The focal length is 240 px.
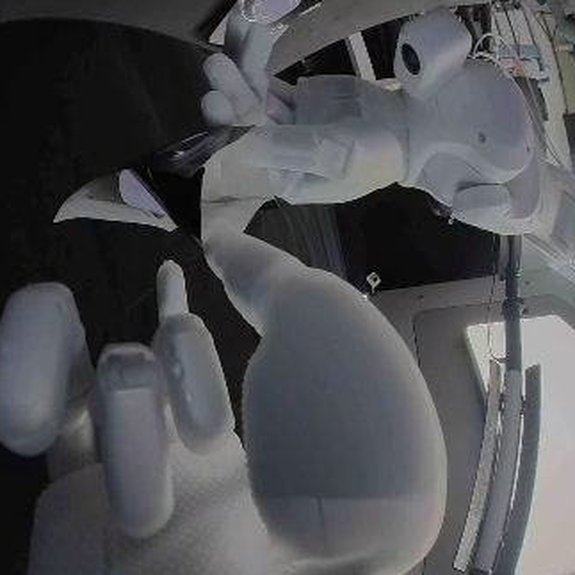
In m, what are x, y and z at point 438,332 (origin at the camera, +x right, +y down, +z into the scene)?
(1.446, 0.291, 2.070)

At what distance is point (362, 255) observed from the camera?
9.666 ft

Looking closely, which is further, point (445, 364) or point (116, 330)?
point (445, 364)

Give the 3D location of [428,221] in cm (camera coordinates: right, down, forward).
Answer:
(161.0, -61.4, 253.1)

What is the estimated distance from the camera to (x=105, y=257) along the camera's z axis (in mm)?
428

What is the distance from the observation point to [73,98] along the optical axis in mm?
355

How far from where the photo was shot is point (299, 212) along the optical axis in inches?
64.86

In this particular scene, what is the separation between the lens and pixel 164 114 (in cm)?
62.0

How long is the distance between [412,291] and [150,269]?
2.887 meters

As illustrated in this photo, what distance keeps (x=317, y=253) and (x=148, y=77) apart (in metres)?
1.567

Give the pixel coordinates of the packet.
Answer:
[116, 196]

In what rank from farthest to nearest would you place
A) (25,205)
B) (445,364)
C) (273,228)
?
(445,364) → (273,228) → (25,205)

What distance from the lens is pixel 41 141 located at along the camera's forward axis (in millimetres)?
291

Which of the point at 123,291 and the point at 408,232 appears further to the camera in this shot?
the point at 408,232

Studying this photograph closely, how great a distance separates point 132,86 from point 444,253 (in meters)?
3.041

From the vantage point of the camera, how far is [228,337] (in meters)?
0.822

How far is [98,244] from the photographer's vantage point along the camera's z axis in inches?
16.29

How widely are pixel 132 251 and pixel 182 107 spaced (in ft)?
1.564
